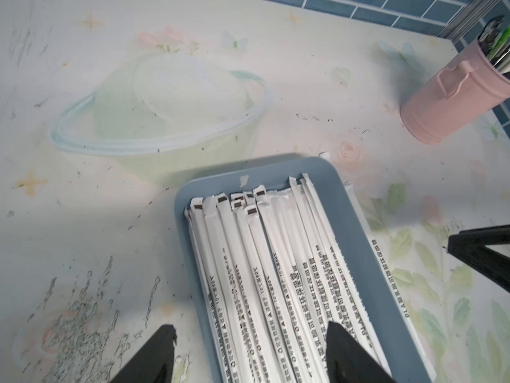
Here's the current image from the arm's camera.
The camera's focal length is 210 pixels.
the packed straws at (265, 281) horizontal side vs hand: right
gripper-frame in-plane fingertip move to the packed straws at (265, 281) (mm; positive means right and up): (16, -74)
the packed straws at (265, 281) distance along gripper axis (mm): 98
